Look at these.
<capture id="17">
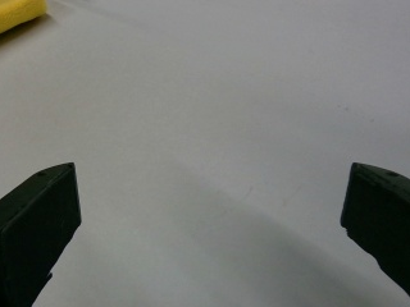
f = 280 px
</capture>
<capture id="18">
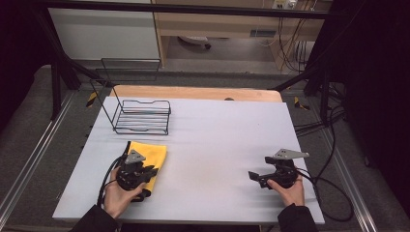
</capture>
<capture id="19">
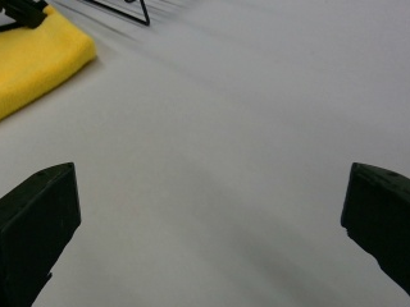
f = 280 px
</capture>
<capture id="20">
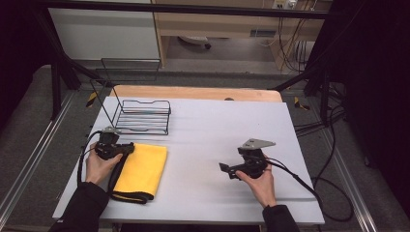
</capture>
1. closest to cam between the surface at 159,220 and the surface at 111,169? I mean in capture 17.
The surface at 159,220.
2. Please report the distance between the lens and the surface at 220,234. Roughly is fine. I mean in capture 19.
6 in.
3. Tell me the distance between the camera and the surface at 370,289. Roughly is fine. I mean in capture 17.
5 in.
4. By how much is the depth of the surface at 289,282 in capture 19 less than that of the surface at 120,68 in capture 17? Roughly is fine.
4 in.
